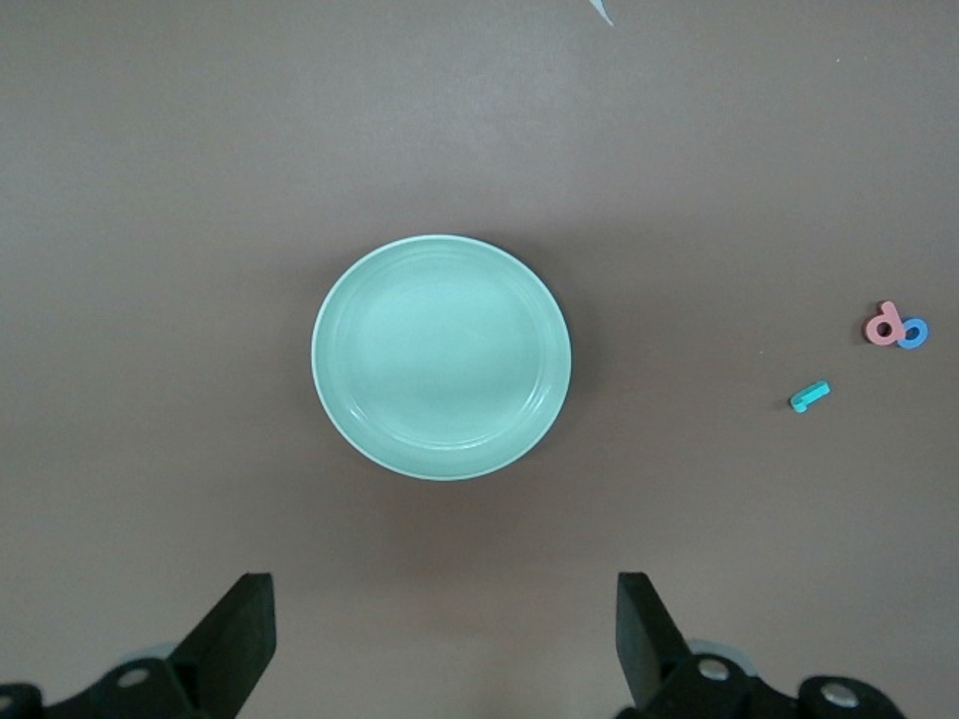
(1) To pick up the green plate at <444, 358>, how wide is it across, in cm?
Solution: 19.6
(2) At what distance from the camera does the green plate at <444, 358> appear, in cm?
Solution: 46.1
